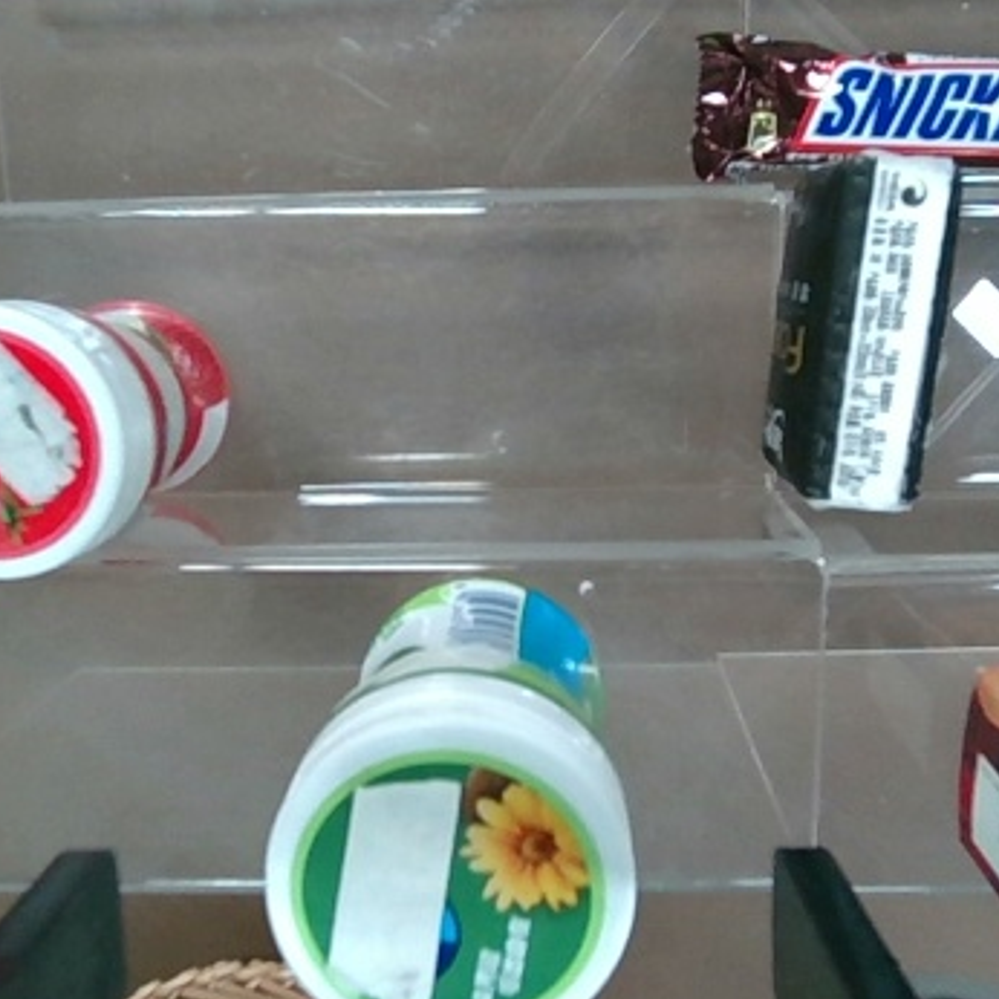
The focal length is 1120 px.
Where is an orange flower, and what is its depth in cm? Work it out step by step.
Pixel: (529, 853)
Opposite edges: (493, 800), (555, 908)
Size in pixels = √((555 - 493)² + (908 - 800)²) = 125 px
True size ≈ 1.8 cm
Depth = focal length × true size / size in pixels = 1120 × 1.8 / 125 = 16.1 cm
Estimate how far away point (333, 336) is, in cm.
36.8
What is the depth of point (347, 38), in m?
0.363
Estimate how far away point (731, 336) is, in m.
0.366
